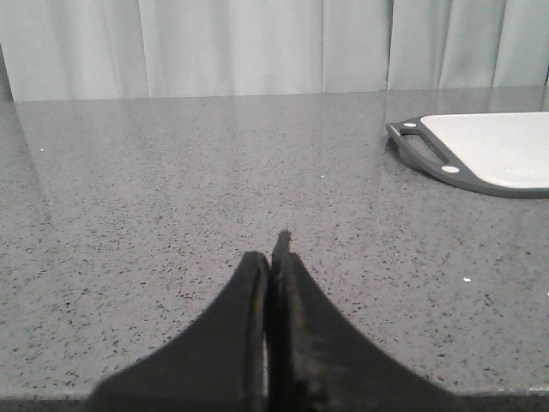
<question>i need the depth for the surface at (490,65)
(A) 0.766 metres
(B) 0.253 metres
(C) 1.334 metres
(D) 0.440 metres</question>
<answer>(A) 0.766 metres</answer>
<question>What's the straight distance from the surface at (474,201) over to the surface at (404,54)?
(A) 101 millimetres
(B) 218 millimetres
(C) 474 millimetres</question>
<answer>(C) 474 millimetres</answer>
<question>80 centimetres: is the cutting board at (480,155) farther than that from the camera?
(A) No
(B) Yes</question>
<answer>(A) No</answer>
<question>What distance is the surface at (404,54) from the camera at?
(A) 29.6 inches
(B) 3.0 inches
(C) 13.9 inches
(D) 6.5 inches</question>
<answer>(A) 29.6 inches</answer>
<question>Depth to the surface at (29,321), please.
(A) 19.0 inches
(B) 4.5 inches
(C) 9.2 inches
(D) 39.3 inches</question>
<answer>(C) 9.2 inches</answer>
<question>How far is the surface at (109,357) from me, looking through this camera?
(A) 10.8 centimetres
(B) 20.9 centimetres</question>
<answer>(B) 20.9 centimetres</answer>
